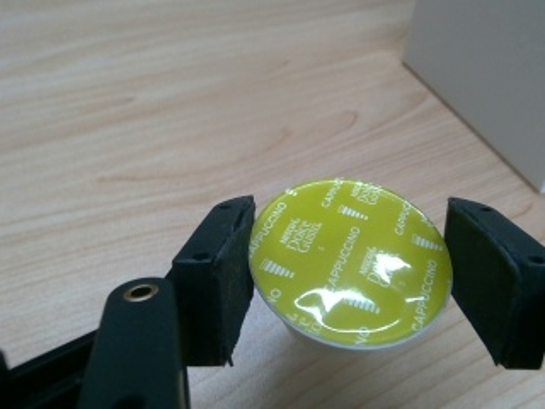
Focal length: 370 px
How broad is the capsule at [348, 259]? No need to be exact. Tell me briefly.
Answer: A gripper closing on the capsule at [348, 259] needs an opening of about 5 centimetres.
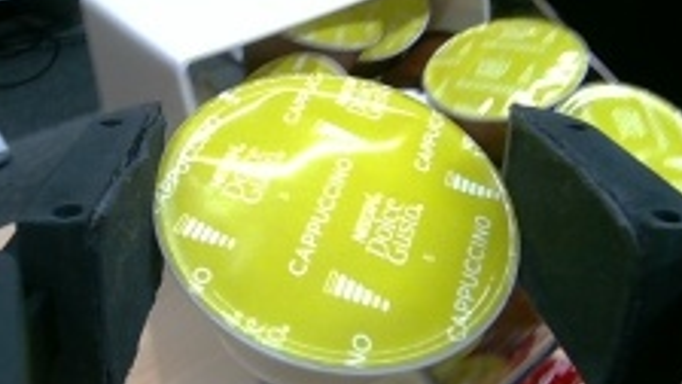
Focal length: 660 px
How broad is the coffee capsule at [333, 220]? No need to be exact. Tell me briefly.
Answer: A gripper closing on the coffee capsule at [333, 220] needs an opening of about 5 centimetres.
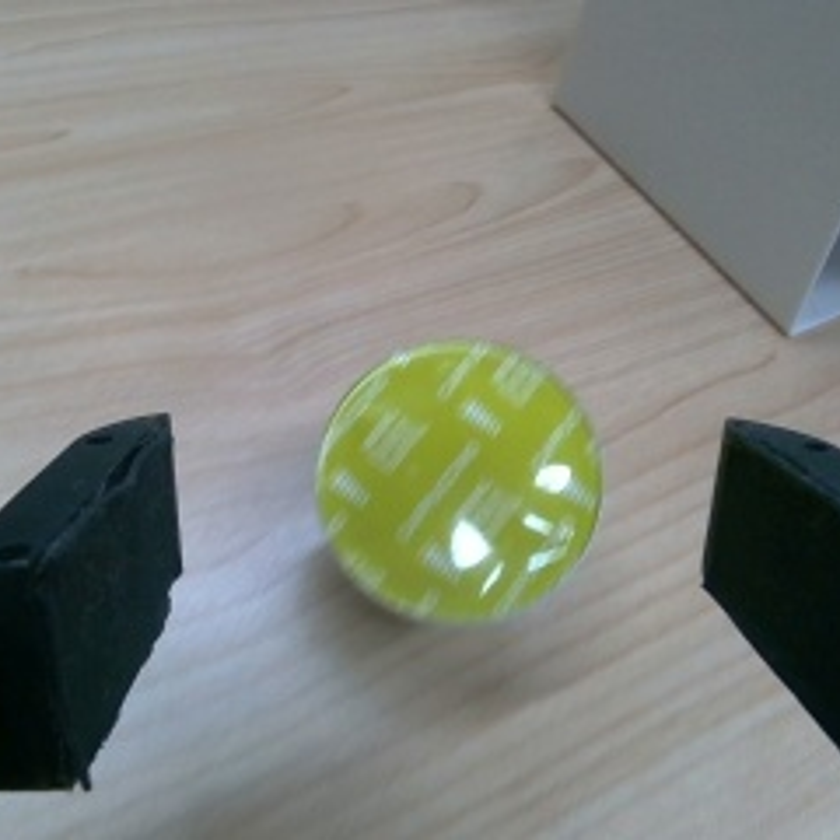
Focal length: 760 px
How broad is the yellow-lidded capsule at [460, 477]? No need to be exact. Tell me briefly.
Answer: A gripper closing on the yellow-lidded capsule at [460, 477] needs an opening of about 5 centimetres.
